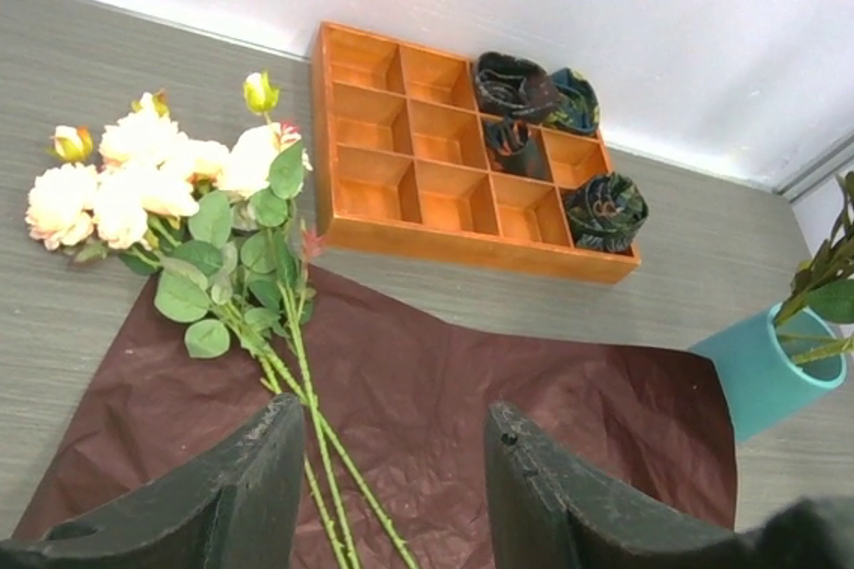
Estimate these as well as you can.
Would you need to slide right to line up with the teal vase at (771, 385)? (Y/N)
Y.
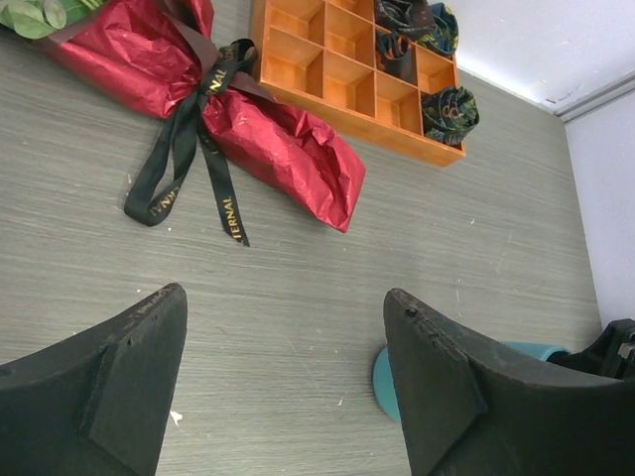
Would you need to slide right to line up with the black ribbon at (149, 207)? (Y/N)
N.
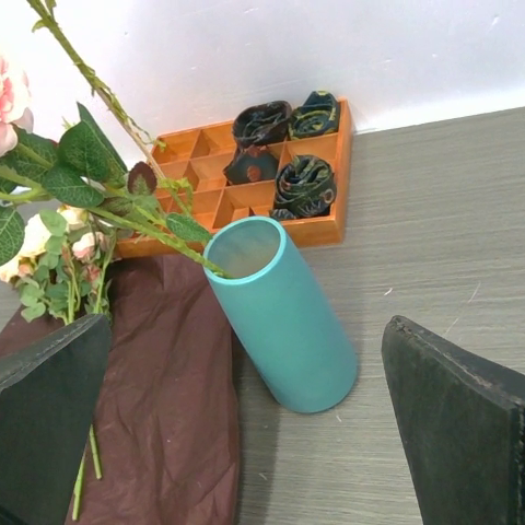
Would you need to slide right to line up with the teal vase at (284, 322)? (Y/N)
Y.
